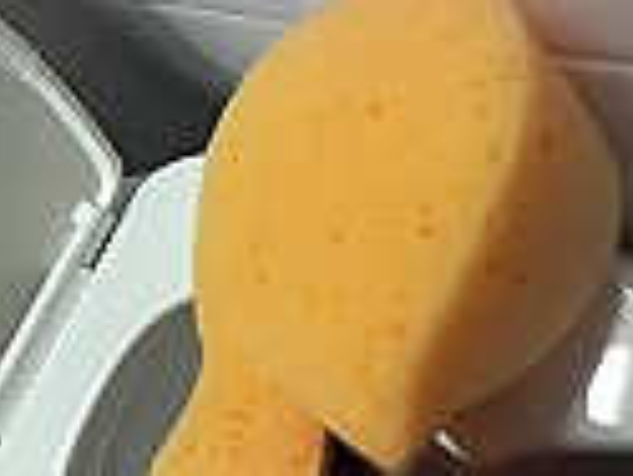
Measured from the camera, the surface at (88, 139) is 0.30 meters away.
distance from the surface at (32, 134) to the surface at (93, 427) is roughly 0.20 meters
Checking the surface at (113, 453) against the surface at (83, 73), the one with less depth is the surface at (113, 453).
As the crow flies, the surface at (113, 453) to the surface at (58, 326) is 0.09 meters.
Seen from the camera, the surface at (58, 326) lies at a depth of 0.30 meters.
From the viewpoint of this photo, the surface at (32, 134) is 0.29 meters away.
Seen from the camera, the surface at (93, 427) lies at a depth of 0.27 meters.
